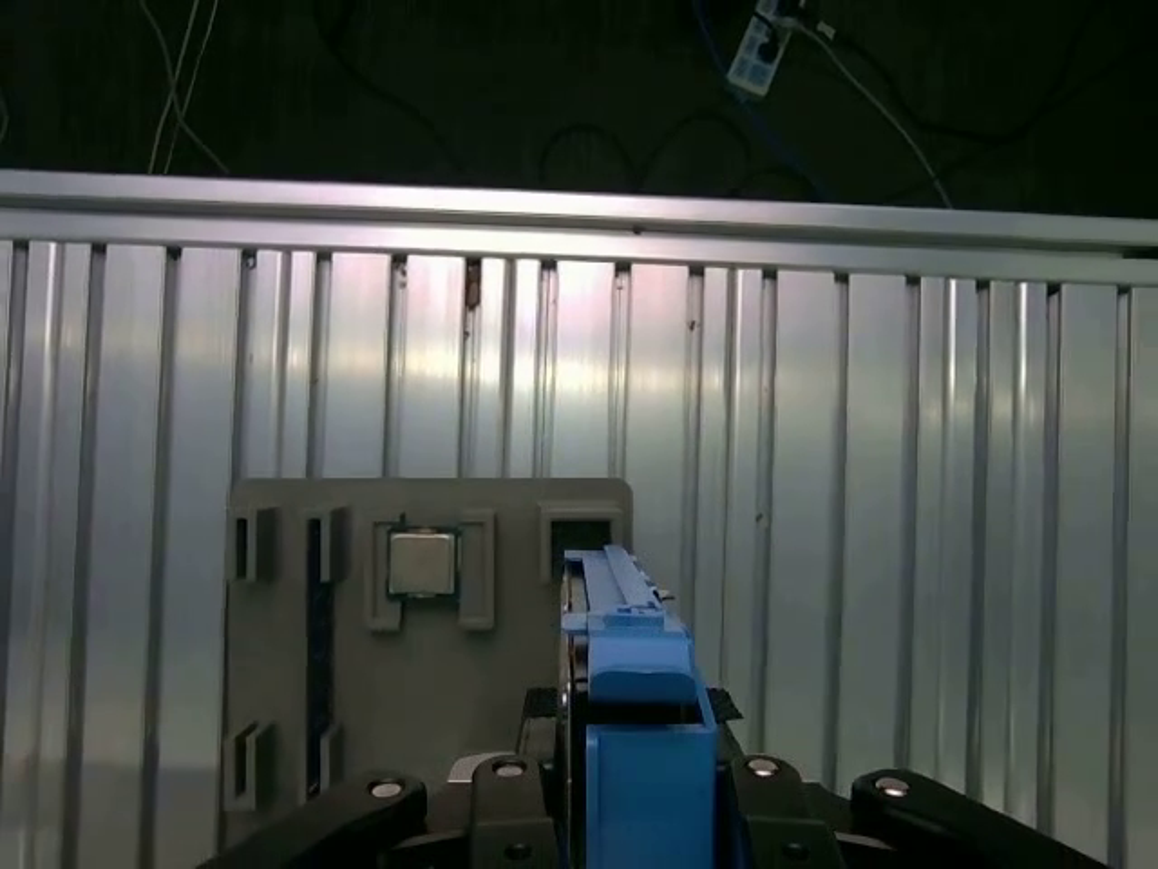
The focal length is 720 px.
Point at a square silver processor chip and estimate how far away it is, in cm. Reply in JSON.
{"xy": [424, 560], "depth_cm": 35.7}
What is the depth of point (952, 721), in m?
0.38
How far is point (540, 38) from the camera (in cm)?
123.9
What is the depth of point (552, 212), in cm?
38.4
